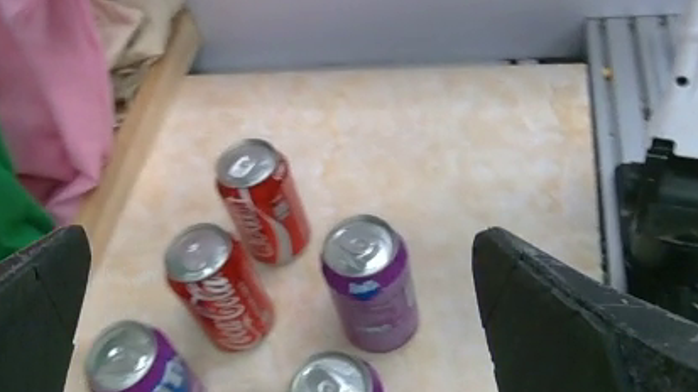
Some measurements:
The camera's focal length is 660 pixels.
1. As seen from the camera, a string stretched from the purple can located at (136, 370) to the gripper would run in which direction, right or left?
right
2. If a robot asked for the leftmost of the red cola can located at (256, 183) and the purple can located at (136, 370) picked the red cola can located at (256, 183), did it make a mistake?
yes
